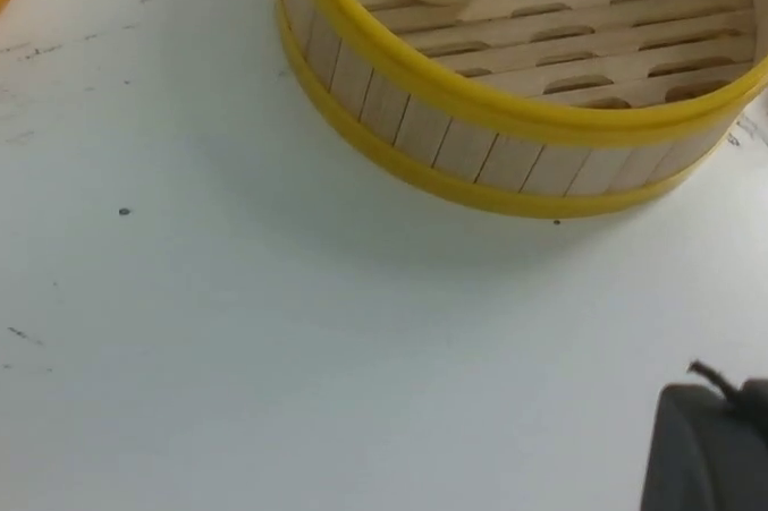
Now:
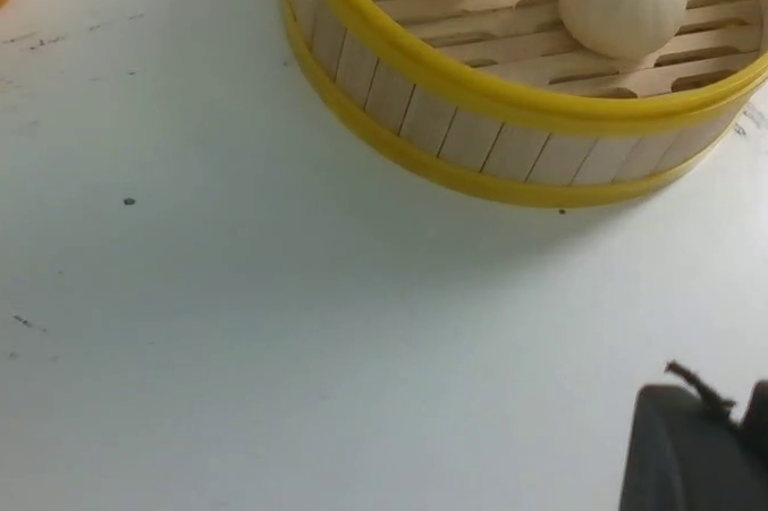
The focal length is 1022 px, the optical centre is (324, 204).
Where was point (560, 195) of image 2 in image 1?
[555, 205]
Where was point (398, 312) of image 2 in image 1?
[393, 321]
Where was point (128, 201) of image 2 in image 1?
[123, 211]
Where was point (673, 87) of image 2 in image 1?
[667, 97]
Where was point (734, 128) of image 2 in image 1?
[728, 138]
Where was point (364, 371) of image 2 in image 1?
[359, 380]
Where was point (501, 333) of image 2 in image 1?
[496, 343]
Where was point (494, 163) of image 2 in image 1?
[488, 173]
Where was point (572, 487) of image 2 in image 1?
[566, 497]
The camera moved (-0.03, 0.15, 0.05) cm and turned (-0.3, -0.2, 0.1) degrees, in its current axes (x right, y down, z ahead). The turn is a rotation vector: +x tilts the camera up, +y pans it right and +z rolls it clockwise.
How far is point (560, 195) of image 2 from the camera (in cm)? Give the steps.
In image 1: (555, 205)
Lens distortion: small
With the camera's turn undone = (555, 205) rotated by (0.3, 0.2, -0.1) degrees = (559, 199)
Shift in y = 199 - 195 = 4 px, too small to triangulate
Depth ≈ 41.2 cm
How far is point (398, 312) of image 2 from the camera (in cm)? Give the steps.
In image 1: (393, 321)
Lens distortion: small
With the camera's turn undone = (393, 321) rotated by (0.3, 0.2, -0.1) degrees = (397, 315)
Shift in y = 315 - 312 = 3 px, too small to triangulate
Depth ≈ 38.8 cm
